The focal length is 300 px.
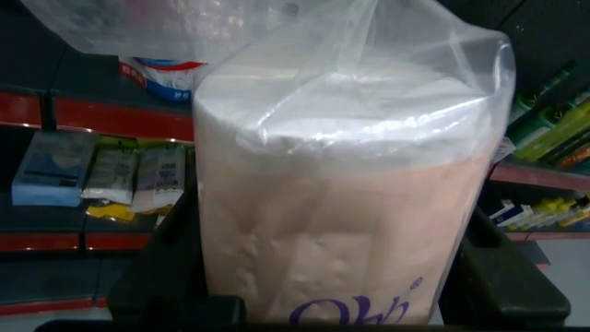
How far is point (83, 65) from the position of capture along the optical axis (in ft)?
1.348

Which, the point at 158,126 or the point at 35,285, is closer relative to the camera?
the point at 158,126

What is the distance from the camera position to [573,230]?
1492 millimetres

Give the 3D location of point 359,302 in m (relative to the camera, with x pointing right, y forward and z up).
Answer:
(0.017, 0.075, -0.034)

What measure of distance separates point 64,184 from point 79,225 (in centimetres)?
9.5

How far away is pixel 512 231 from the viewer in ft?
4.283

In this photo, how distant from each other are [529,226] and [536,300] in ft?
5.333

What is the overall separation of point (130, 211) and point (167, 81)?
43.0 centimetres

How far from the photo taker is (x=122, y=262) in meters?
0.985

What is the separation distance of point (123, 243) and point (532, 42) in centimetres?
118.0

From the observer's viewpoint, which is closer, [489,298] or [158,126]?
[489,298]

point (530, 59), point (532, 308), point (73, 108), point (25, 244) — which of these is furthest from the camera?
point (530, 59)

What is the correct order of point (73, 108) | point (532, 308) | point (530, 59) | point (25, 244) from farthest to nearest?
point (530, 59) > point (25, 244) > point (73, 108) > point (532, 308)

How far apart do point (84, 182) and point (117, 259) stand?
17.02 inches

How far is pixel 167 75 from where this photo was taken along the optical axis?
1.320 ft

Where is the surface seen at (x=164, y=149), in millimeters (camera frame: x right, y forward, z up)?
(-322, 781, 39)

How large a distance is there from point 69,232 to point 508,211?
142.6 cm

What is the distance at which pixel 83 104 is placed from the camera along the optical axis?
0.382 metres

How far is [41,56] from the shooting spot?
15.53 inches

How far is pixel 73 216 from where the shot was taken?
2.221 ft

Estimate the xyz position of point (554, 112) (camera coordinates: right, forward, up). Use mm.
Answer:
(619, 709, 123)

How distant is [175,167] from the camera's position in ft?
2.480

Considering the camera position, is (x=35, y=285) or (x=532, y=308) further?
(x=35, y=285)
